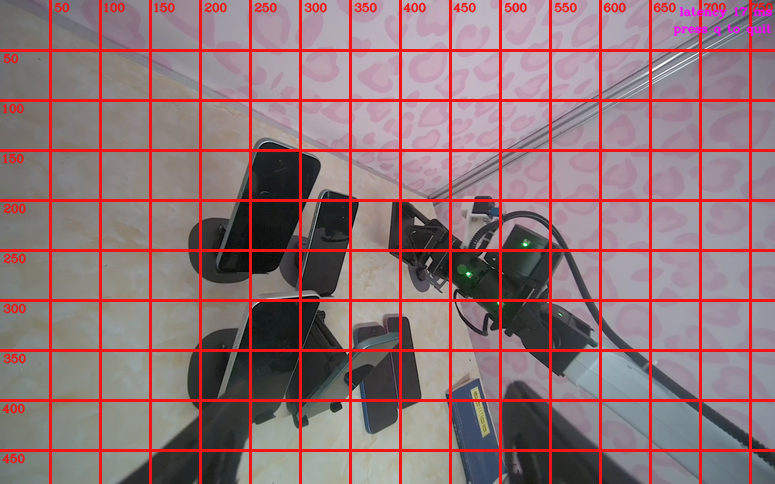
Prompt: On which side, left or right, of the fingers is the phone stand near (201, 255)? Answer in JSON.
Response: {"value": "left"}

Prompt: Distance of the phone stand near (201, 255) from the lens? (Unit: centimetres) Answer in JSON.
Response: {"value_cm": 32.7}

